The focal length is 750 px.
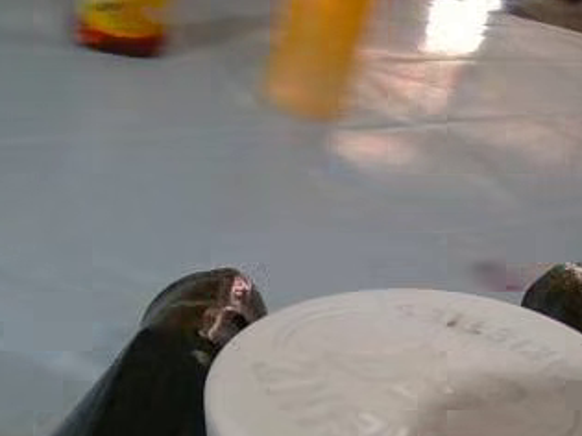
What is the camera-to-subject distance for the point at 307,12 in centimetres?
41.8

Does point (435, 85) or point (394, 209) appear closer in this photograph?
point (394, 209)

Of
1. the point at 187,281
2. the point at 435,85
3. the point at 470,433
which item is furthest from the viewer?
the point at 435,85

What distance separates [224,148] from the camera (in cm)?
37.5

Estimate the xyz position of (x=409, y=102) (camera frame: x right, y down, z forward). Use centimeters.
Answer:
(8.1, -7.8, 51.1)

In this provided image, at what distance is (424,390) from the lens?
0.06 meters

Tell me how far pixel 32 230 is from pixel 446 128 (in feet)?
0.95

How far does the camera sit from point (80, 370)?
8.34 inches

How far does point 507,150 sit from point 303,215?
0.653 feet

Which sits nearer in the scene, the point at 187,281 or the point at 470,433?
the point at 470,433

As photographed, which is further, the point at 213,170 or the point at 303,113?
the point at 303,113

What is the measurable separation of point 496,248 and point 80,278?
187mm

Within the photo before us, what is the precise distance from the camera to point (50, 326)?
0.23 metres

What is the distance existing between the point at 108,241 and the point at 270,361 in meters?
0.22

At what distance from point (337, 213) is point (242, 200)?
0.04m

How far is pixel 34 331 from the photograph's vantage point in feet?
0.73

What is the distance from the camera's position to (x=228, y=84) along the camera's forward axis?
0.46 meters

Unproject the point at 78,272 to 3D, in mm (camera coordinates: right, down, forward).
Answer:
(-71, 19, 254)

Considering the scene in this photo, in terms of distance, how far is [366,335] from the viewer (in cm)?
7.1

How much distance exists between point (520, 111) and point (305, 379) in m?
0.53

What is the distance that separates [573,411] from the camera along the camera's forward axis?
2.36 inches

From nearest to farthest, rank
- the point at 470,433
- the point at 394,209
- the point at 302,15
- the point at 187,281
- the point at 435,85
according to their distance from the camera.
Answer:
1. the point at 470,433
2. the point at 187,281
3. the point at 394,209
4. the point at 302,15
5. the point at 435,85

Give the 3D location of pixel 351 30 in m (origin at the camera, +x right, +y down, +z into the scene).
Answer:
(0.034, -0.104, 0.420)
